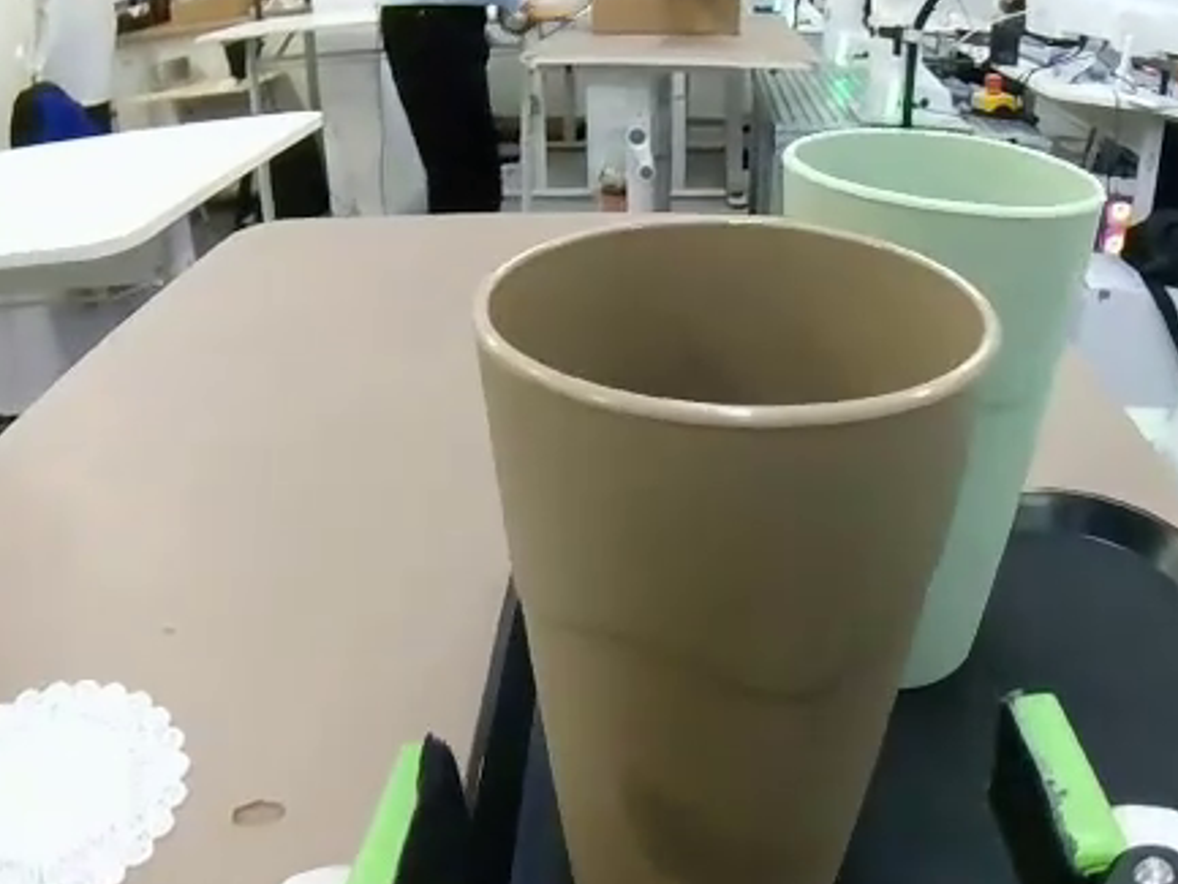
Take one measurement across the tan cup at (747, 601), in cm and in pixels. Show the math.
True size ≈ 7.1 cm
Edges: (510, 536), (908, 646)
Apparent size = √((908 − 510)² + (646 − 536)²) = 413 px
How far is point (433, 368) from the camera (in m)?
0.505
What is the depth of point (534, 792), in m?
0.264
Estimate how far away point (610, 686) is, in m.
0.158
